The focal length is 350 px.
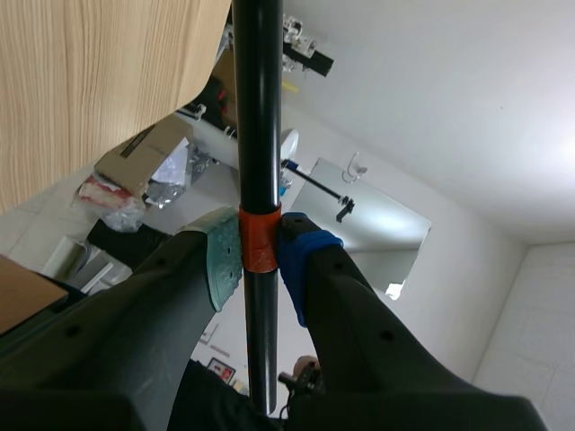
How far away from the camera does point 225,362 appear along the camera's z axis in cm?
217.4

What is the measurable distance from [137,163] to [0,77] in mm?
1672

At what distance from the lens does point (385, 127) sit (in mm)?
2066

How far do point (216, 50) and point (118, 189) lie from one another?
1518 mm

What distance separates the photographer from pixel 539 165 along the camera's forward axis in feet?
5.483

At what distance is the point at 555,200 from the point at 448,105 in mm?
835

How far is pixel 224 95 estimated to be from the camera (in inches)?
80.60

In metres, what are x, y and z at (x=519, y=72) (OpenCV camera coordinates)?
(0.831, -0.519, 1.273)

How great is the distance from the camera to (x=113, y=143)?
0.324m

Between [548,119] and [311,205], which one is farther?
[311,205]

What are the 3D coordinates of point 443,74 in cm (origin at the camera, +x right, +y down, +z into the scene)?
(63.6, -58.7, 147.7)

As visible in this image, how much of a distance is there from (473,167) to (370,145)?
2.144 ft

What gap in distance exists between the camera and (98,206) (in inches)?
68.14

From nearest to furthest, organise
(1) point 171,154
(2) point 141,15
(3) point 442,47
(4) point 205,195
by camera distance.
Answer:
(2) point 141,15 < (3) point 442,47 < (1) point 171,154 < (4) point 205,195

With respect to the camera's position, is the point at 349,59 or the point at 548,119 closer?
the point at 548,119

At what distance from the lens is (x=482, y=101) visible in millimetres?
1498

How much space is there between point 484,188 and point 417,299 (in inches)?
33.25

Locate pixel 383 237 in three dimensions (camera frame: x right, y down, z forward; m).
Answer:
(0.617, 0.166, 2.414)

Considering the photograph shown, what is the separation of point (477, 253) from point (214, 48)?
8.195 ft

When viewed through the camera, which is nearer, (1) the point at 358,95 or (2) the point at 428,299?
(1) the point at 358,95

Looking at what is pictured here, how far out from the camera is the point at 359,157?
2.436m

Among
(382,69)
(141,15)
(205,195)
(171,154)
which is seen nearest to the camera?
(141,15)

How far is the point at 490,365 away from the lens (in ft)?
7.379
